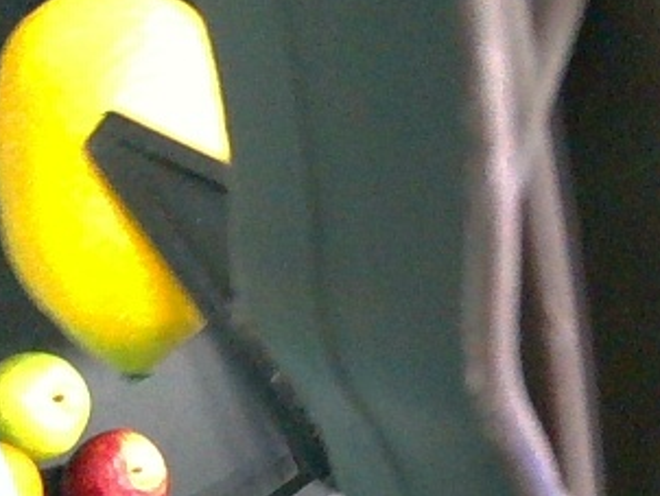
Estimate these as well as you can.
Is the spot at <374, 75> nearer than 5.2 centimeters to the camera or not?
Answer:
No
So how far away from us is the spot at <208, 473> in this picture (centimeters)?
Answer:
Estimated at 83.0 centimeters.
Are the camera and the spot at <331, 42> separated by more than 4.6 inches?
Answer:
No
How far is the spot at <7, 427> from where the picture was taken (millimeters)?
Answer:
Maybe 617 millimeters.
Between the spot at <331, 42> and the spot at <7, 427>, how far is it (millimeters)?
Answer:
Best guess: 602 millimeters.
